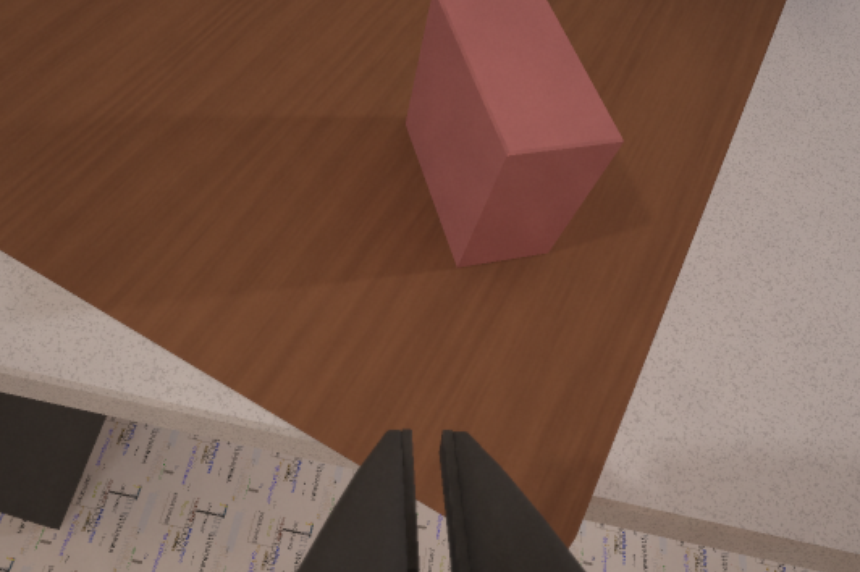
What lateral offset do the fingertips have to make up to be aligned with the box at column 505, row 121 (cm)? Use a full sentence.
=> In the left-right direction, the box at column 505, row 121 is displaced from the claw by 3 cm right.
Check whether the spot at pixel column 432, row 157 lies right of the TCP. Return a boolean.
=> true
Measured only along the gripper's pointing direction, how far away from the fingertips is the spot at pixel column 12, row 29 (cm)? Use a full sentence.
=> The spot at pixel column 12, row 29 lies ahead of the gripper tips, along the gripper axis, by 21 cm.
Fingertips to the spot at pixel column 390, row 170: how far (cm)? Use a full sentence.
=> The spot at pixel column 390, row 170 lies roughly 16 cm from the fingertips.
Forward distance along the approach axis, fingertips to the box at column 505, row 121 (cm)? Use a full sentence.
=> The remaining forward travel before the fingers are even with the box at column 505, row 121 is 11 cm.
Is the spot at pixel column 12, row 29 leftward or rightward of the gripper? Use a full sentence.
=> Aligning the TCP with the spot at pixel column 12, row 29 requires a shift to the left.
fingertips to the spot at pixel column 432, row 157, forward component along the gripper's axis only (cm)? Use a full sentence.
=> In the gripper's forward direction, the gap from the tips to the spot at pixel column 432, row 157 measures 15 cm.
